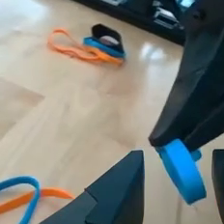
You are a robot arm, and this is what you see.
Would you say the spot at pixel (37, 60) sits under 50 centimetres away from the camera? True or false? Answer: true
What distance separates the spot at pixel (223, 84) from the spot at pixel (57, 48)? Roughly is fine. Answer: about 0.29 metres
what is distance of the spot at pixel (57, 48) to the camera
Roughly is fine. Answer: about 0.38 metres
